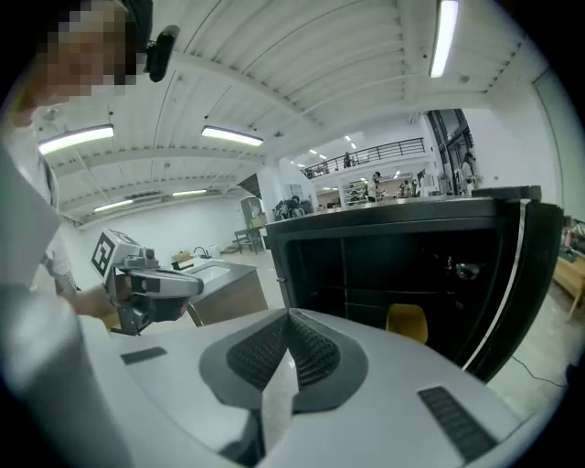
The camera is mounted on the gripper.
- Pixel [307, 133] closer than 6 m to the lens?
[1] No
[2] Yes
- [2] Yes
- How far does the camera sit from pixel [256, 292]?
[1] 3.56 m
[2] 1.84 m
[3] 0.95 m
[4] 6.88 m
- [3] 0.95 m
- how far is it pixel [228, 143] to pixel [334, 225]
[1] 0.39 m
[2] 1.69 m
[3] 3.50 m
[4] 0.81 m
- [3] 3.50 m
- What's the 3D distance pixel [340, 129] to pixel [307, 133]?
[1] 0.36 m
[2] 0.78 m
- [2] 0.78 m
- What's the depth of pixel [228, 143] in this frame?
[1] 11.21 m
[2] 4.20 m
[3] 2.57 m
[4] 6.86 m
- [3] 2.57 m
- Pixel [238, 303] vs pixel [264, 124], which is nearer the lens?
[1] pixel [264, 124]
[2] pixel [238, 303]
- [2] pixel [238, 303]
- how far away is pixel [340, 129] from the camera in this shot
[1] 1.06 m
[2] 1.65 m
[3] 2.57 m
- [3] 2.57 m
